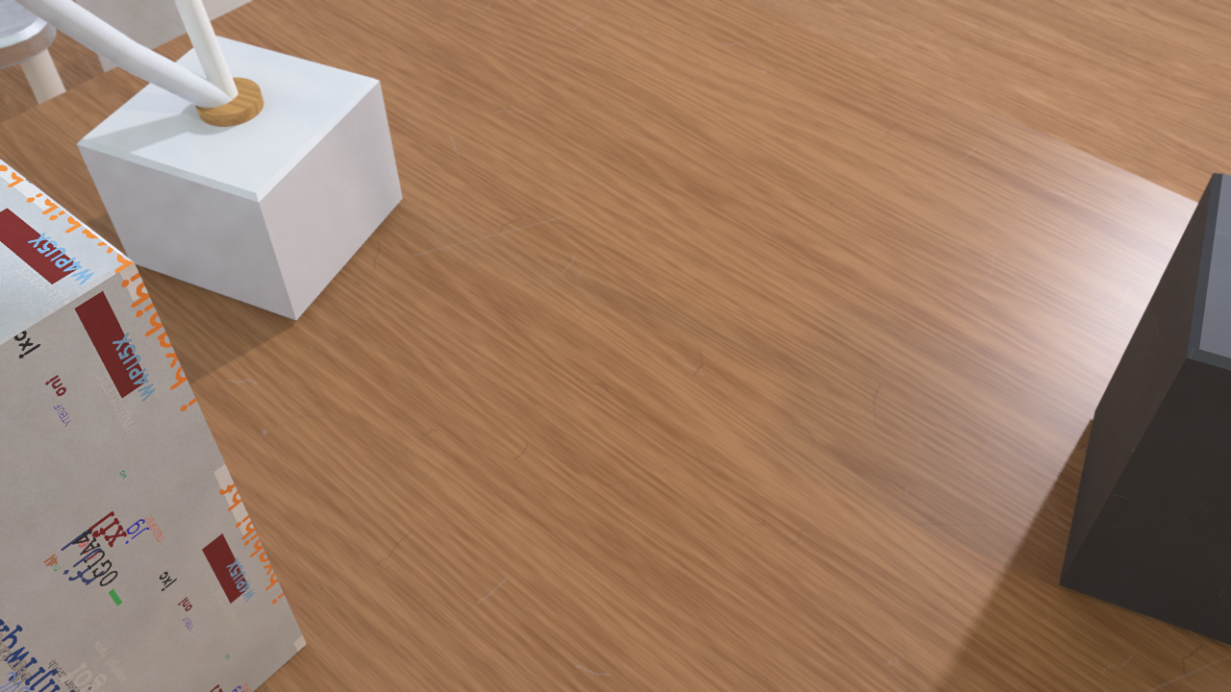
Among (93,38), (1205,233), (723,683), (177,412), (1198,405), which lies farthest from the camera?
(93,38)

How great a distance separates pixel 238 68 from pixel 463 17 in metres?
0.167

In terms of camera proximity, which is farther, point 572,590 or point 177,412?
point 572,590

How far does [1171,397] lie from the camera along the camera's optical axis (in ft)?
0.930

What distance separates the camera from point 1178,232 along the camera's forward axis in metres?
0.466

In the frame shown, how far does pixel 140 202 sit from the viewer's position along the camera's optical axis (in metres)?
0.421

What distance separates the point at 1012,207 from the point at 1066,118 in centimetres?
136.5

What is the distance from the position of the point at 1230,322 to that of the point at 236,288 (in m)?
0.339

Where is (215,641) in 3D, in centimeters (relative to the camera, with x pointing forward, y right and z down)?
(30.7, -10.9, 8.1)

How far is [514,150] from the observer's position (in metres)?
0.505

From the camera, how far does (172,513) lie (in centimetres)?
26.8

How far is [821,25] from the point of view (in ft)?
6.180

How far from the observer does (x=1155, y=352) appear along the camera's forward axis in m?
0.318

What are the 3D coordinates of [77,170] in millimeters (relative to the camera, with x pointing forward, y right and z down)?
(498, -239, -78)

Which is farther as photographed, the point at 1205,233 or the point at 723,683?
the point at 723,683

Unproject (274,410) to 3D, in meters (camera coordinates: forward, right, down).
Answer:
(0.406, -0.123, 0.023)

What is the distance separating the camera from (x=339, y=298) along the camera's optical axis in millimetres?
444

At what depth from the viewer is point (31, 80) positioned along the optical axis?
1.096 m

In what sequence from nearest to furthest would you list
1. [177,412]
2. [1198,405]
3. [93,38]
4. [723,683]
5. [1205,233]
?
[177,412], [1198,405], [1205,233], [723,683], [93,38]

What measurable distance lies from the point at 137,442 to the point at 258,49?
24.7 centimetres

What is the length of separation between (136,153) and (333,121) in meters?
0.070

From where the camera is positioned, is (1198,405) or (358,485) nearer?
(1198,405)

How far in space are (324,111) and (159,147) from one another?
0.060 meters
